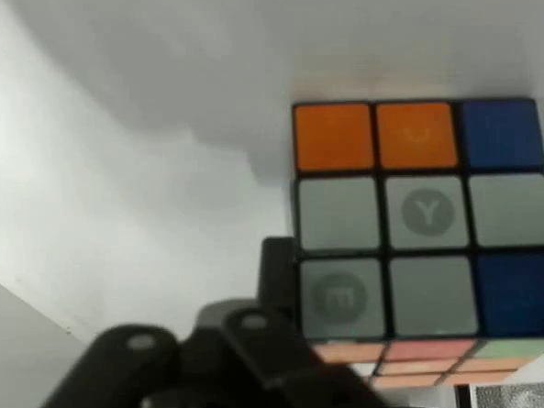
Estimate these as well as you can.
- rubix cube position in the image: (427, 211)
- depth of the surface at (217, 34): 13.3 cm
